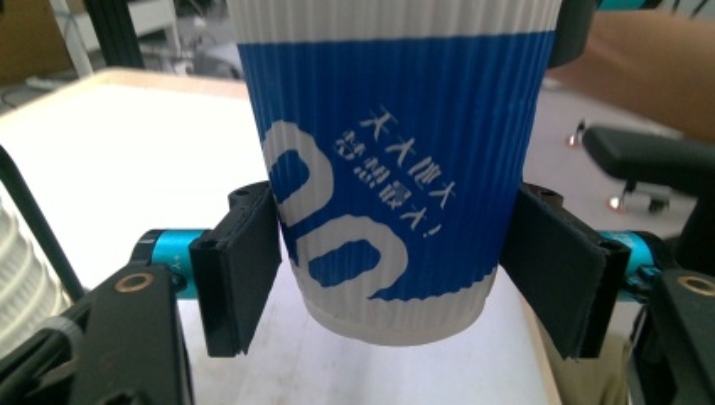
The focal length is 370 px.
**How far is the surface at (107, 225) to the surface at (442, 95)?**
~0.30m.

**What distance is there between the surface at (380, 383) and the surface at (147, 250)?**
~0.16m.

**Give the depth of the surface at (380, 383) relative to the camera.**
~0.20m.

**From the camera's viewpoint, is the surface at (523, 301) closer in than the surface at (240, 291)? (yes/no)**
No.

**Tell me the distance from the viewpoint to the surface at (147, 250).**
~0.08m.

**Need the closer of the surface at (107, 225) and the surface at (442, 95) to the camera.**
The surface at (442, 95).

